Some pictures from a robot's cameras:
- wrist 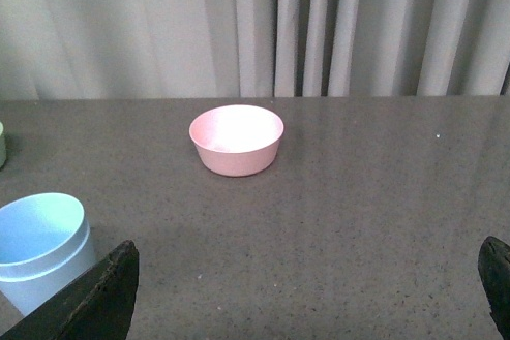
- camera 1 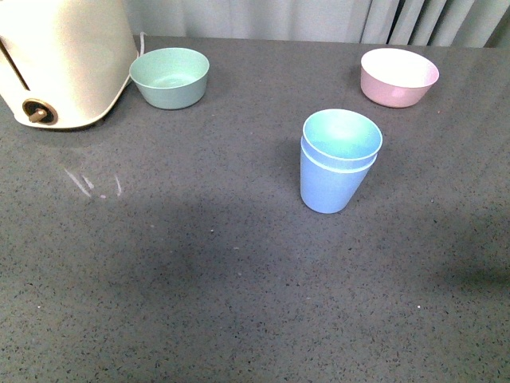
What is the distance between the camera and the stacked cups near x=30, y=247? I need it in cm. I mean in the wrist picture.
34.3 cm from the camera.
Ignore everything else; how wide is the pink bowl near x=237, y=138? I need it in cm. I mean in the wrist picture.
Just about 11.3 cm.
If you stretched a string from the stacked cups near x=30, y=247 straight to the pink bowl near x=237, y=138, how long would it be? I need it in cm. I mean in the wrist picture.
It comes to 29.7 cm.
